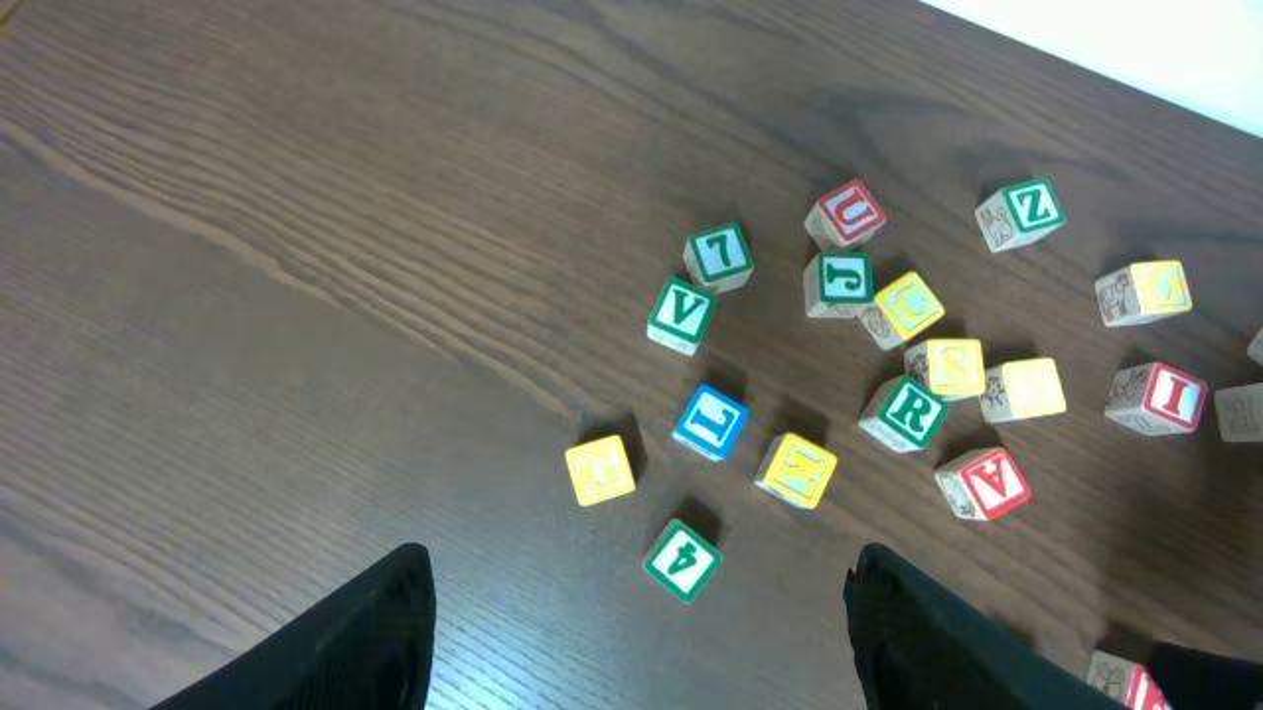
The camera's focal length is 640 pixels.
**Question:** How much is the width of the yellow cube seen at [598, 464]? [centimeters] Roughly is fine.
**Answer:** 3 centimeters

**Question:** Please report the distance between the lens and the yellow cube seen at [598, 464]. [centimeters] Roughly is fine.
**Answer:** 33 centimeters

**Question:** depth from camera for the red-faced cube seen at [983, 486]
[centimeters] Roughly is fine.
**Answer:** 33 centimeters

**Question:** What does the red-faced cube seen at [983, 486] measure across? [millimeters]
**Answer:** 39 millimeters

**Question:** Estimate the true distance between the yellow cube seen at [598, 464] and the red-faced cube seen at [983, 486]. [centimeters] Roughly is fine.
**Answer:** 20 centimeters

